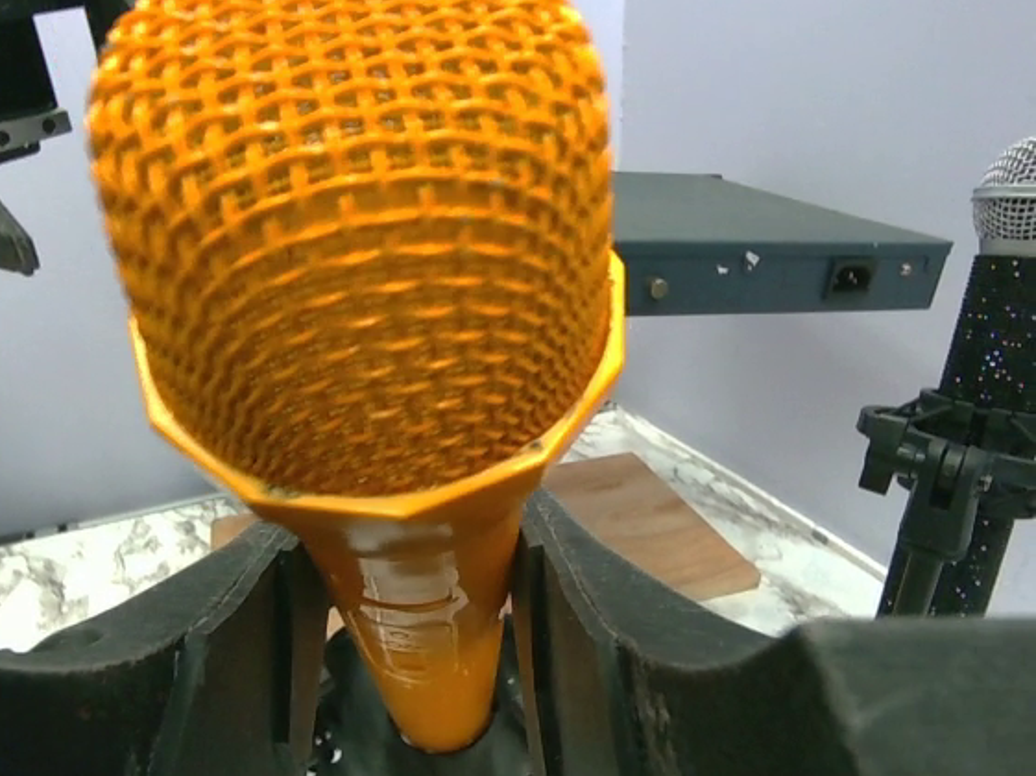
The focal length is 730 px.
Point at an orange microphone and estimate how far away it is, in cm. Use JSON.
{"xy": [353, 152], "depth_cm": 5.6}
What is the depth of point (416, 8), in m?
0.060
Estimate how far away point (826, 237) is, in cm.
43.2
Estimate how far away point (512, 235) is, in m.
0.062
